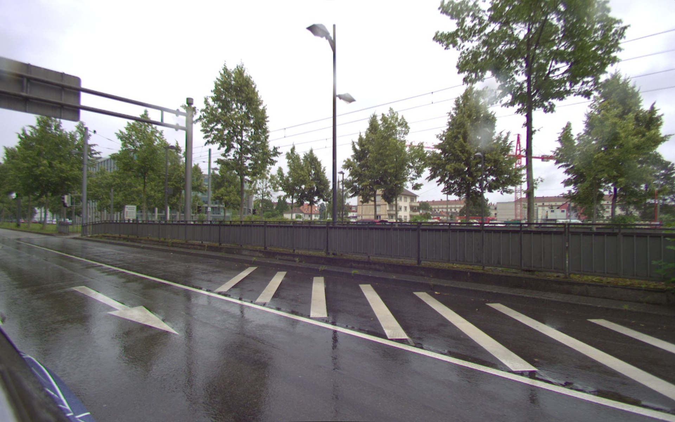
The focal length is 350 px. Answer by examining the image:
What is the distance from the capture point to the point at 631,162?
14557 mm

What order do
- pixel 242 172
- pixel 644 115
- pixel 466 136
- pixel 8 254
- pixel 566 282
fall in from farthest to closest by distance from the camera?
pixel 466 136 → pixel 644 115 → pixel 8 254 → pixel 242 172 → pixel 566 282

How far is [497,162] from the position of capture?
91.9ft

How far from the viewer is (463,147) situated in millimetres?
27761

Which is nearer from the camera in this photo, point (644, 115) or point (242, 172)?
point (242, 172)

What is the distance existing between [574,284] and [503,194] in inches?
1009

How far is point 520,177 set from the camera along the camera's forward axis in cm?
2887

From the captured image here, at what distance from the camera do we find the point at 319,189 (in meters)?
42.8

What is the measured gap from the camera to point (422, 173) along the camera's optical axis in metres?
20.9

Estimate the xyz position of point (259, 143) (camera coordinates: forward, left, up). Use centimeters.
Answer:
(1469, 302, 270)

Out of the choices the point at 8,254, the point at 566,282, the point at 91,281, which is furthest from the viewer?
the point at 8,254

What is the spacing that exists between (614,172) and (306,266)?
14.8 meters

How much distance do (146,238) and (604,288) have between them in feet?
62.6

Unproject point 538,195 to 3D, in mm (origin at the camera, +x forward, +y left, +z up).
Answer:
(6945, -4078, 277)

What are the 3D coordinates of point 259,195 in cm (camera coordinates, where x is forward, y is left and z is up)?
(5024, 1043, 199)

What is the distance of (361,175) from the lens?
122 ft

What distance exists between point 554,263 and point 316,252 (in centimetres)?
586

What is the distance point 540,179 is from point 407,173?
1521 cm

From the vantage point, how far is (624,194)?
79.5 ft

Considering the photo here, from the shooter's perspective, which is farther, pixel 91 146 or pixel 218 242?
pixel 91 146

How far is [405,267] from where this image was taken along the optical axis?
8059mm

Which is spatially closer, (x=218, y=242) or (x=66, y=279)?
(x=66, y=279)

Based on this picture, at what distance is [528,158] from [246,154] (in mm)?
11104
